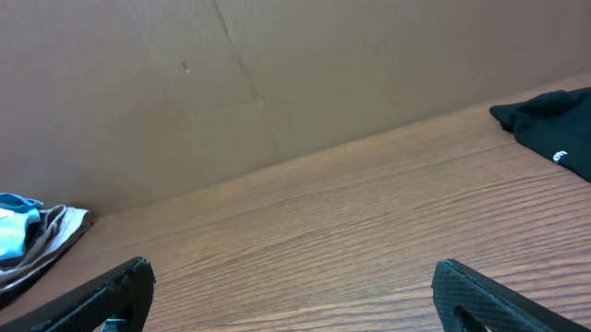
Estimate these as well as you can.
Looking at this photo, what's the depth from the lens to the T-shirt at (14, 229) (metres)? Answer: 0.546 m
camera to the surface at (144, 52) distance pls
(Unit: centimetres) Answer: 55.4 cm
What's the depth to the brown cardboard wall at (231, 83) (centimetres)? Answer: 58.1 cm
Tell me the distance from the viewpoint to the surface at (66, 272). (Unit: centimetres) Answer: 55.3 cm
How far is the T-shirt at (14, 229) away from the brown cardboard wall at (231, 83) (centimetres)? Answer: 48.2 cm
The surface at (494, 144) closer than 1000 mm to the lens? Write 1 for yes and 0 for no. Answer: 1
